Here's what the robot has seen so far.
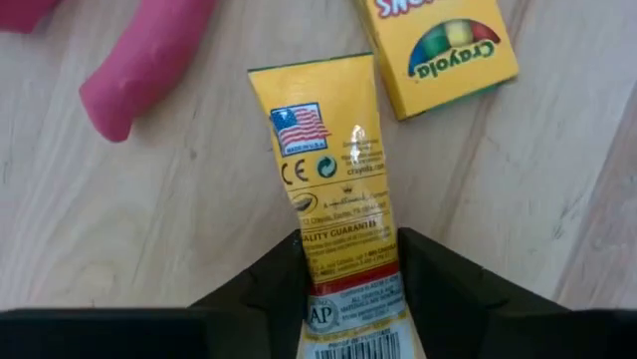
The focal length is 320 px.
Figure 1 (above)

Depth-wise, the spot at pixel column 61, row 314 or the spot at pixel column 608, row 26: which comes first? The spot at pixel column 61, row 314
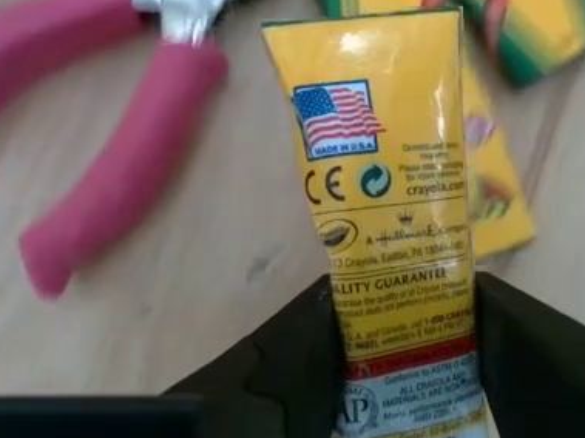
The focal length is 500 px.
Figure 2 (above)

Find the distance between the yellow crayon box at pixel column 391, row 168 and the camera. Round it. 9 cm
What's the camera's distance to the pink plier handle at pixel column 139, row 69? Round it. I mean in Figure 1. 10 cm
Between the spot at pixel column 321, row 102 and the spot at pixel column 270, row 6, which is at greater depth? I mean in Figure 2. The spot at pixel column 270, row 6
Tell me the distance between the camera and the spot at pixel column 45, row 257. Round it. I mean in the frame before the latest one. 12 cm
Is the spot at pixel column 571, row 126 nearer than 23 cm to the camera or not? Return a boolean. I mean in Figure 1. True
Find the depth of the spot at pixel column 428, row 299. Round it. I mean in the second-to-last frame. 8 cm
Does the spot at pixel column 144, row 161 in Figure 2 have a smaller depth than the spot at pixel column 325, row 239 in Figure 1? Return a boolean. False
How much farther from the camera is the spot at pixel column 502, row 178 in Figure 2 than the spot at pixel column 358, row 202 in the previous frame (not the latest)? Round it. 4 cm
